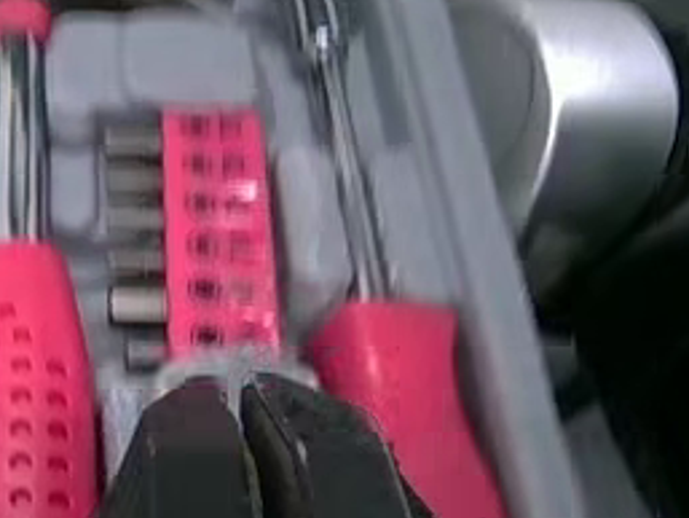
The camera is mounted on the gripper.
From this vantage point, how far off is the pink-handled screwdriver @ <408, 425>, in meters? 0.141
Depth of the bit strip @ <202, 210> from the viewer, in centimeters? 15.7
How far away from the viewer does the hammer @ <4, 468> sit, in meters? 0.124
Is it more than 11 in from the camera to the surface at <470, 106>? No.
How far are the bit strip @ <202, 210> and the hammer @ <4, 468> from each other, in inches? 2.0
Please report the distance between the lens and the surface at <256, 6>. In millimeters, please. 199
